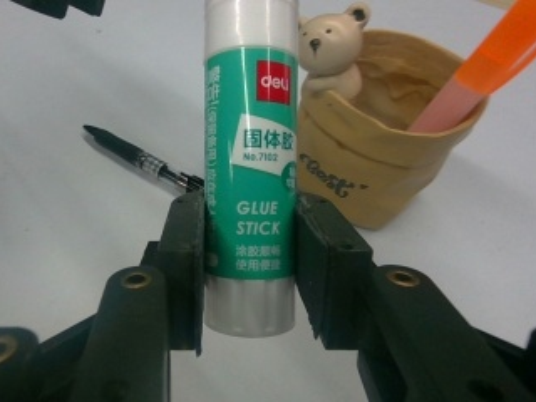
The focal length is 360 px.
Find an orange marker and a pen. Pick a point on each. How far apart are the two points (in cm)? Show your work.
Orange marker: at (535, 20), depth ≈ 11.2 cm
Pen: at (185, 181), depth ≈ 22.0 cm
Offset across the image ≈ 12.6 cm
Depth offset = 22.0 - 11.2 = 10.8 cm
Distance = √(offset across the image² + depth offset²) = √(12.6² + 10.8²) = 16.6 cm
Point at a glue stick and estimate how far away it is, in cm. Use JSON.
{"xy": [250, 25], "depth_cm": 7.9}
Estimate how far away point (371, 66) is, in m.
0.194
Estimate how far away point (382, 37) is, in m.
0.181
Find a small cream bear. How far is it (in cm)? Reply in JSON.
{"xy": [329, 32], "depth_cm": 14.4}
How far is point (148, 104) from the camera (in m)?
0.276
